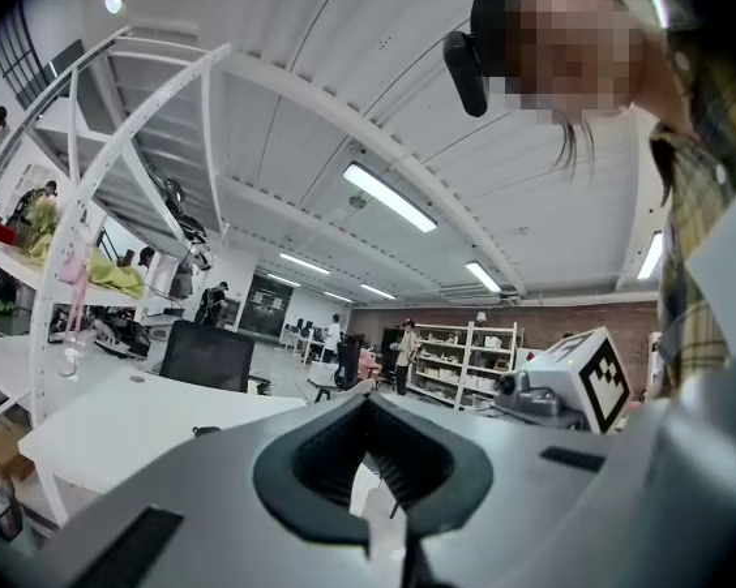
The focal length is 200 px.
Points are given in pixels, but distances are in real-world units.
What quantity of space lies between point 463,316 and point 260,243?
17.404 ft

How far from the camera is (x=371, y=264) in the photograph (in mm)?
4422

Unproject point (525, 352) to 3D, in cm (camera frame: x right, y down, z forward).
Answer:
(288.0, 105.9, 300.1)

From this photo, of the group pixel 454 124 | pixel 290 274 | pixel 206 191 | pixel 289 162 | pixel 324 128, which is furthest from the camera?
pixel 290 274

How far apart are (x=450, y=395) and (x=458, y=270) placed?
8.980ft

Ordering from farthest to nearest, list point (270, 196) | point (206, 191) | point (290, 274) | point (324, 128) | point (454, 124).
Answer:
1. point (290, 274)
2. point (270, 196)
3. point (324, 128)
4. point (454, 124)
5. point (206, 191)

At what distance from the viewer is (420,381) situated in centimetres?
468.1

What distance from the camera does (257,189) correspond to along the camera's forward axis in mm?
2654

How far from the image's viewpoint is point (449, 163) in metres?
1.700

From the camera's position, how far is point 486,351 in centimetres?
372.7

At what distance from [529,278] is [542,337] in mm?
1169

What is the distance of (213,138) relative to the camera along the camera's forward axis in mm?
1505

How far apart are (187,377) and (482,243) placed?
3259 millimetres

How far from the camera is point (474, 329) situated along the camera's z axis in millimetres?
3984

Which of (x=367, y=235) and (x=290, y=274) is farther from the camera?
(x=290, y=274)

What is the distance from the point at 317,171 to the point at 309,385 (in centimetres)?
361.0

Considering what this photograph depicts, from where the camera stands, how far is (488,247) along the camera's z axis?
8.321ft

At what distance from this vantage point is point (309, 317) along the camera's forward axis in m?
5.236

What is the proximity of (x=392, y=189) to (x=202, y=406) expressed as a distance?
81.60 inches

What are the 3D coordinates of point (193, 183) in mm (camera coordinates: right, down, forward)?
(-1253, -816, 1032)

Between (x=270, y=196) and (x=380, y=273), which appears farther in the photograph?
(x=380, y=273)

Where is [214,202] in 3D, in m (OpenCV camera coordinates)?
(-1.225, -0.745, 1.262)
